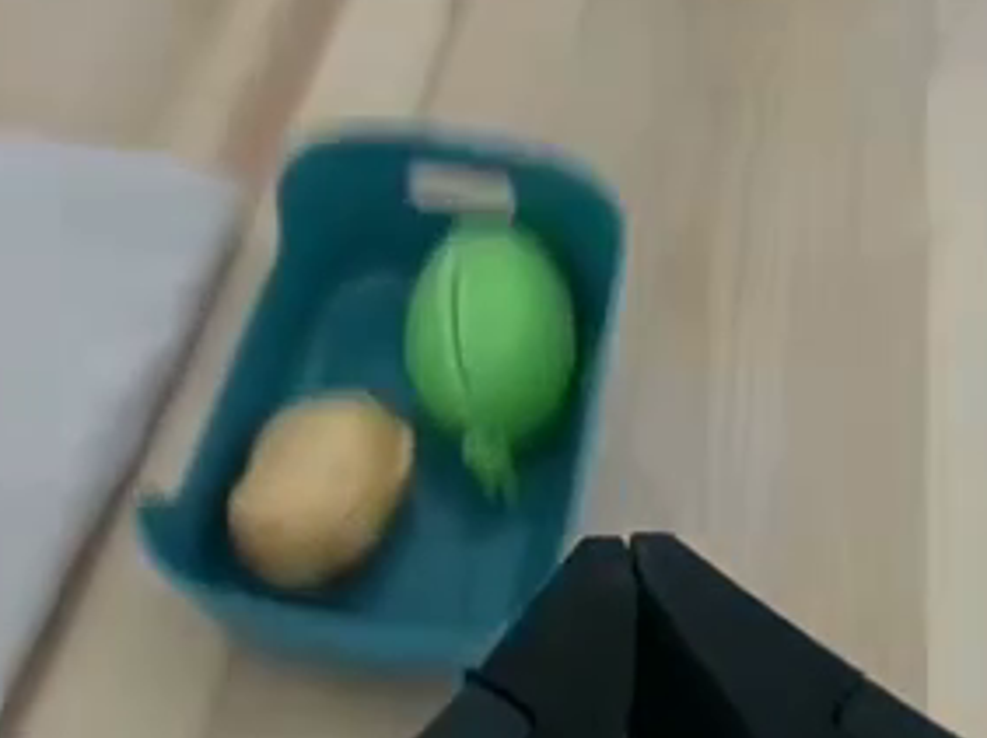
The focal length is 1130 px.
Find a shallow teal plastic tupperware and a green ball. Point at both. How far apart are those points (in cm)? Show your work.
Shallow teal plastic tupperware: pixel (379, 187), depth ≈ 34.2 cm
Green ball: pixel (488, 316), depth ≈ 31.2 cm
Offset across the image ≈ 5.3 cm
Depth offset = 34.2 - 31.2 = 3.0 cm
Straight-line distance = √(offset across the image² + depth offset²) = √(5.3² + 3.0²) = 6.1 cm
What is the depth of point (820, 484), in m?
0.336
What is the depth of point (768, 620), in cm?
8.4
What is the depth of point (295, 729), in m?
0.287
